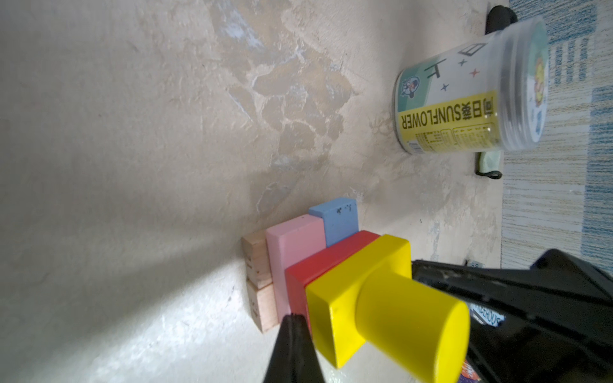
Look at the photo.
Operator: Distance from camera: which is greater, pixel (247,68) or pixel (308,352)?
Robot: Farther: pixel (247,68)
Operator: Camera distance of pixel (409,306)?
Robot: It's about 7.6 cm away.
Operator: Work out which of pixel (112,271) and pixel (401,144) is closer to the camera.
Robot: That would be pixel (112,271).
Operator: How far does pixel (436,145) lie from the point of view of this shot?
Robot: It's roughly 18.9 cm from the lens.
